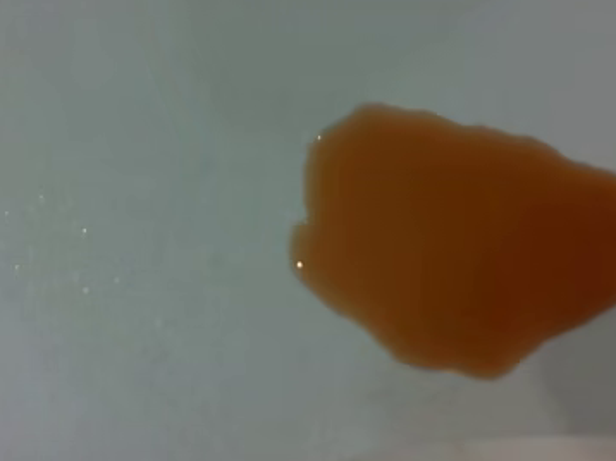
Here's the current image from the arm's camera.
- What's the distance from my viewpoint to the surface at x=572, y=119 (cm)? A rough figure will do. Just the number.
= 22
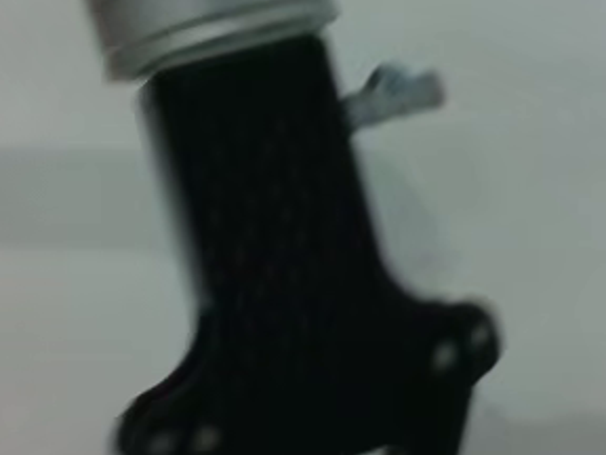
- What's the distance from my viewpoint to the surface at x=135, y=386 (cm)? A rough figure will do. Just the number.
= 41
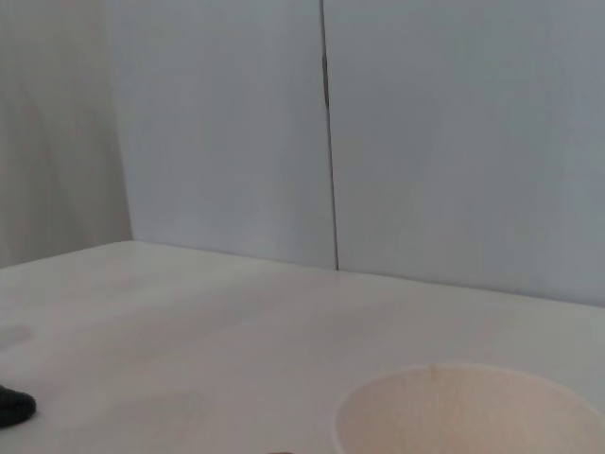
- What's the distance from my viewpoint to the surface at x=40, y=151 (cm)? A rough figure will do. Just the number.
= 130
